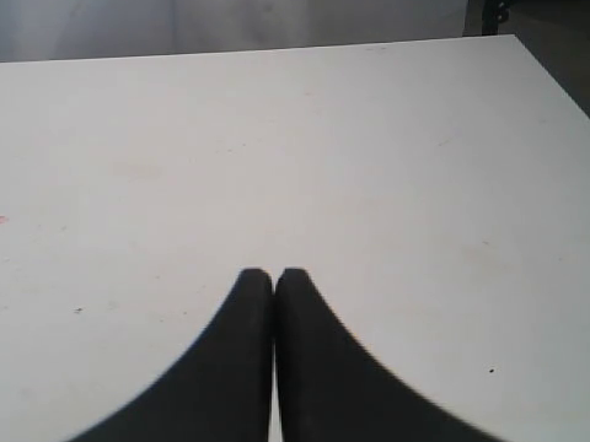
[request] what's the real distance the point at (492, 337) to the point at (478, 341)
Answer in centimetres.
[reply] 0.9 centimeters.
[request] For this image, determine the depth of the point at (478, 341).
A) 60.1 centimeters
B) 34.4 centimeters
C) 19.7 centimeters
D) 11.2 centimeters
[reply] B) 34.4 centimeters
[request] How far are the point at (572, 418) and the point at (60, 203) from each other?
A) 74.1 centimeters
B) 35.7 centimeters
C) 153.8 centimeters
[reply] B) 35.7 centimeters
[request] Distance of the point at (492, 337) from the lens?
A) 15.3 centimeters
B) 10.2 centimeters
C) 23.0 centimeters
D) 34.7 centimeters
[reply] D) 34.7 centimeters
